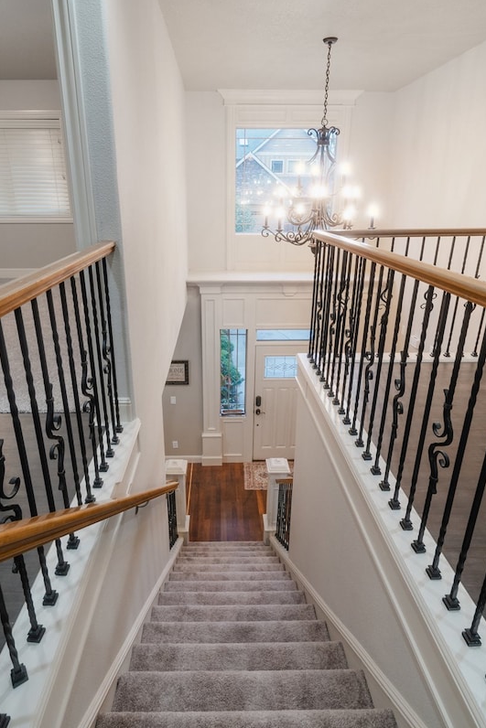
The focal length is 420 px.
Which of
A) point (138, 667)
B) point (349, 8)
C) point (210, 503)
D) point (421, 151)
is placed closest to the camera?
point (138, 667)

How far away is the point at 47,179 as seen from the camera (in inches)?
191

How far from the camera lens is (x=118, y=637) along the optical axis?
194cm

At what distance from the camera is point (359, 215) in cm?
589

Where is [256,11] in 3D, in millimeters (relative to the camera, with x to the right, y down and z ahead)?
(104, -2685, 3041)

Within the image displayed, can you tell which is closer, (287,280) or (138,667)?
(138,667)

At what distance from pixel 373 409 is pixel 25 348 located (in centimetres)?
136

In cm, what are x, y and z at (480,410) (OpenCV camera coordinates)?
(146, 28, 268)

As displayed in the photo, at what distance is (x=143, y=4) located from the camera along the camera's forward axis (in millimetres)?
2345

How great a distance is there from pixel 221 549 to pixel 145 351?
11.1ft

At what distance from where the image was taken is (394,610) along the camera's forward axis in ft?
4.88

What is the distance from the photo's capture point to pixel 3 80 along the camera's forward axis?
4.39 meters

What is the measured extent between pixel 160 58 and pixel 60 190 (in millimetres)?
2456

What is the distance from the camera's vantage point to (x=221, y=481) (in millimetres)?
6589

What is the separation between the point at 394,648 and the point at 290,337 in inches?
192

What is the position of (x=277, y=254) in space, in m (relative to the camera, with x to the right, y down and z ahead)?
(0.50, -1.61, 6.05)

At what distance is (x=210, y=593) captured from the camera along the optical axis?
3008 millimetres

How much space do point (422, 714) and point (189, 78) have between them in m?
5.60

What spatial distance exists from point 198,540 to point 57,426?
4733 millimetres

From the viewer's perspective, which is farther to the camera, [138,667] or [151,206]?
[151,206]

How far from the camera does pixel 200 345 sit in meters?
6.18

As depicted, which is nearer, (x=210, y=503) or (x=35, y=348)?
(x=35, y=348)

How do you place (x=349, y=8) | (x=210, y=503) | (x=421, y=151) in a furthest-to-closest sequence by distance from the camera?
(x=210, y=503)
(x=421, y=151)
(x=349, y=8)
